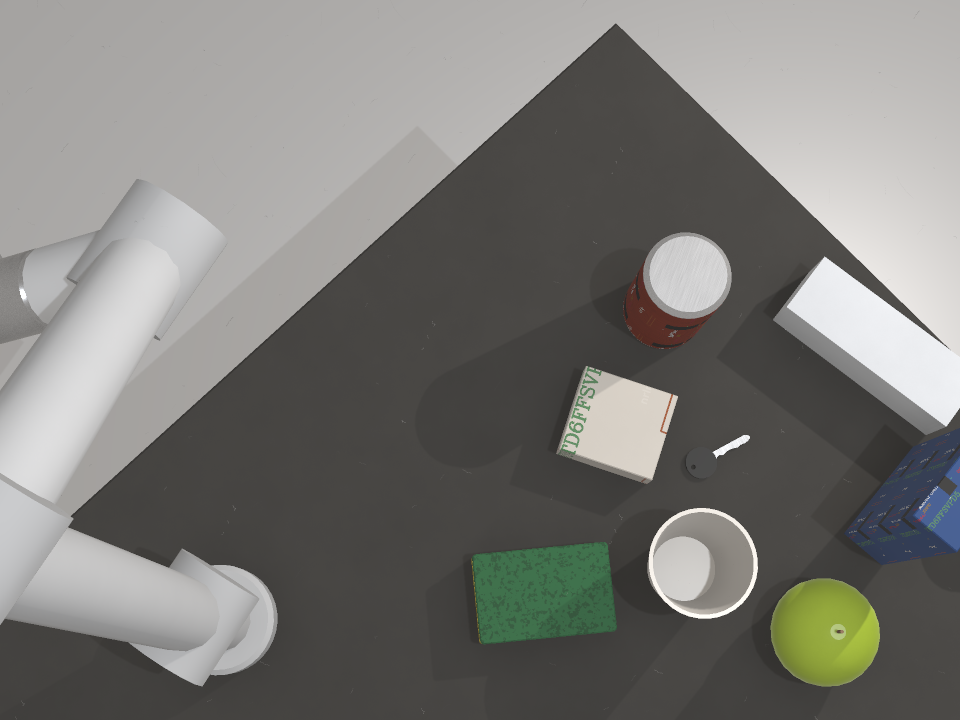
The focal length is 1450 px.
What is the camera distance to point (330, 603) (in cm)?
113.7

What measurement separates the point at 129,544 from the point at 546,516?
12.99 inches

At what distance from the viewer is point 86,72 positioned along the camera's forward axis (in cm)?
208.0

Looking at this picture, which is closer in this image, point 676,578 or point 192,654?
point 192,654

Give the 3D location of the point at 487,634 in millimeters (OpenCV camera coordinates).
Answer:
(6, 210, 1110)

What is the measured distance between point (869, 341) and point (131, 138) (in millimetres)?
1258

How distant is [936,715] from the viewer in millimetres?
1136

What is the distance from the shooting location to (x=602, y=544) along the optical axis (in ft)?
3.695

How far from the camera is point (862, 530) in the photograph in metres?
1.114

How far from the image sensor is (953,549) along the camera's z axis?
991 millimetres

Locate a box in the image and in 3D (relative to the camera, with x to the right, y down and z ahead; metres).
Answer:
(915, 506), at (0.303, 0.102, 1.008)

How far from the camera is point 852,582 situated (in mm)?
1154

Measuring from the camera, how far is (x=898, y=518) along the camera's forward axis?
102.7cm

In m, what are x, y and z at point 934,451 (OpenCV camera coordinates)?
(0.342, 0.069, 1.089)

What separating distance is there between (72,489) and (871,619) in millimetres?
1222

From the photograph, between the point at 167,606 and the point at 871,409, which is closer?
the point at 167,606

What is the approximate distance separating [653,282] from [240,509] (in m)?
0.372

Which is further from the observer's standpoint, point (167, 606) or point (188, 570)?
point (188, 570)

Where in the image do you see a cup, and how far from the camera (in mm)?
(702, 563), 1148 mm
